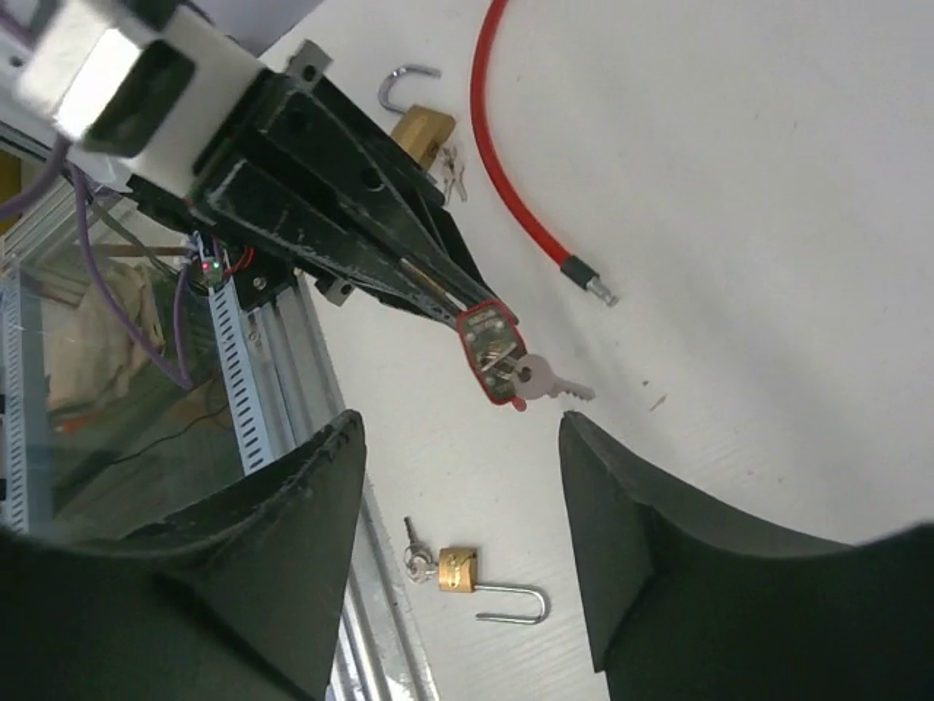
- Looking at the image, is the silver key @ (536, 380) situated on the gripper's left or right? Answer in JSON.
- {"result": "right"}
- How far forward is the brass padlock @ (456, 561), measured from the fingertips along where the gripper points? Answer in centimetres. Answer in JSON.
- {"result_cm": 6.3}
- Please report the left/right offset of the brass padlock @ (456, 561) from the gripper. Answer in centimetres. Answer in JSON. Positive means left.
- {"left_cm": 0.8}
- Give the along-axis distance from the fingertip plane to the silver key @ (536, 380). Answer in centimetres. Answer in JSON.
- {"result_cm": 2.4}
